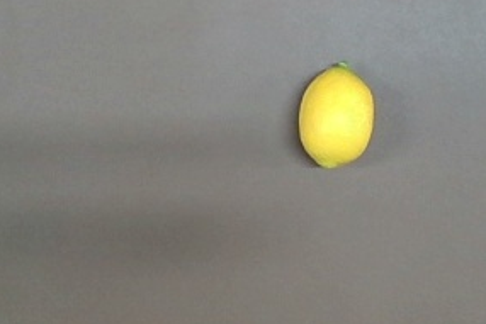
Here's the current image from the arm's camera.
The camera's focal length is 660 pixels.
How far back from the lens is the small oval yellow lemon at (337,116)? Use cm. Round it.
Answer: 55 cm
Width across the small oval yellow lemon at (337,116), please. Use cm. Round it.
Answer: 7 cm
